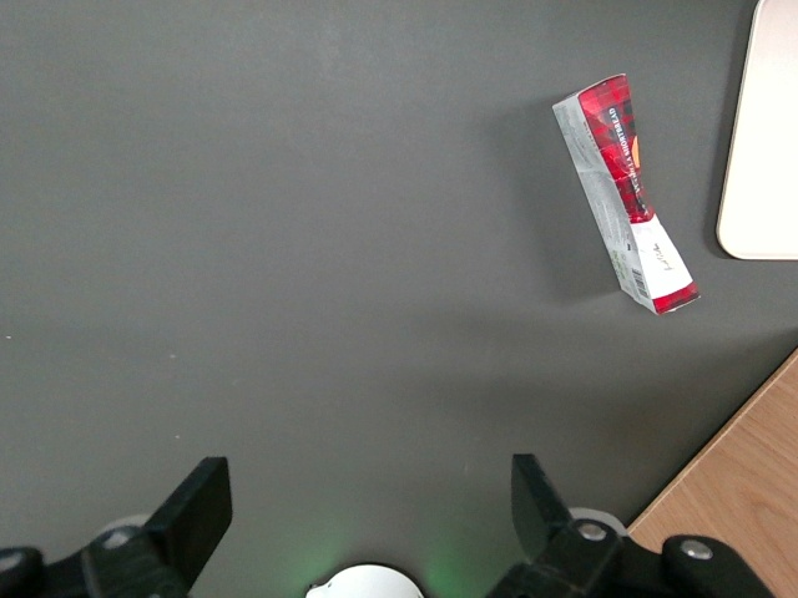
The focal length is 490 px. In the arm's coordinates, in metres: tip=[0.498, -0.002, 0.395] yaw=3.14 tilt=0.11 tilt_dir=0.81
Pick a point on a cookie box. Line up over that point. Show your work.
Cookie box: pixel (624, 193)
Where the gripper would land: (415, 267)
Gap right in the picture: about 0.182 m
Gap up in the picture: about 0.081 m
Picture right, in the arm's axes = (cos(yaw), sin(yaw)) = (cos(3.14), sin(3.14)) = (-1.000, 0.002)
Picture up, in the arm's axes = (-sin(yaw), cos(yaw)) = (-0.002, -1.000)
Move = gap right * picture right + gap up * picture up = 0.182 * (-1.000, 0.002) + 0.081 * (-0.002, -1.000) = (-0.182, -0.081) m
Target = tip + move = (0.498, -0.002) + (-0.182, -0.081) = (0.316, -0.083) m
Length of the move = sqrt((-0.182)^2 + (-0.081)^2) = 0.199 m
Lined up to begin with (within 0.02 m)? 0.199 >= 0.02, so no
